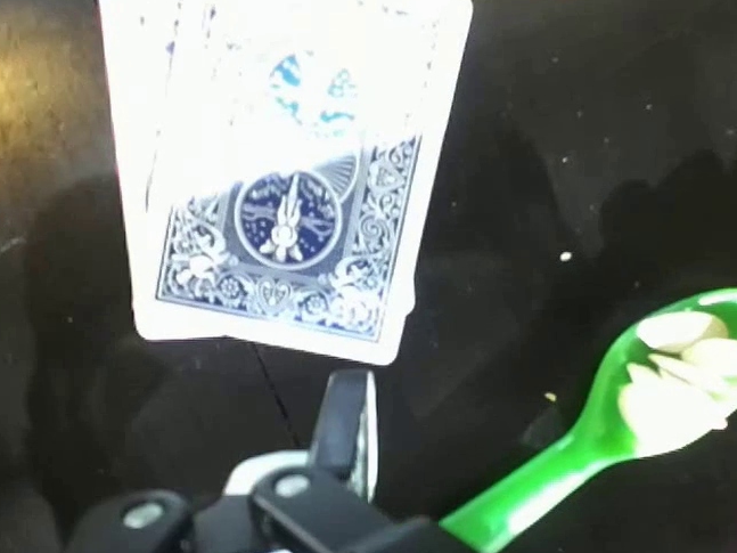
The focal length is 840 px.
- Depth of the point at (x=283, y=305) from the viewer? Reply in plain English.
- Estimated at 20.4 centimeters.
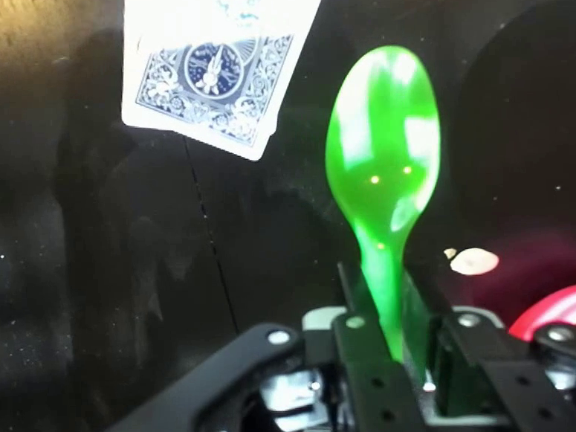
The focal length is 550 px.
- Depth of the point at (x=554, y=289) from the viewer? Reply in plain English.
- Estimated at 26.5 centimeters.
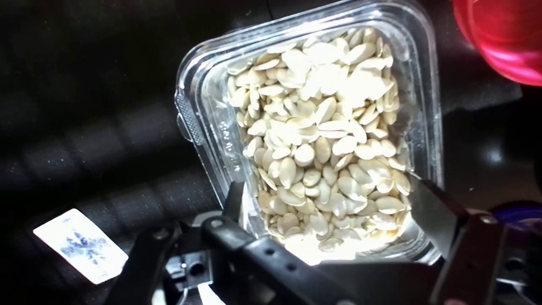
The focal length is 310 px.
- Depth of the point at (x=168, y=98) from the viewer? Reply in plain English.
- Estimated at 25.1 centimeters.
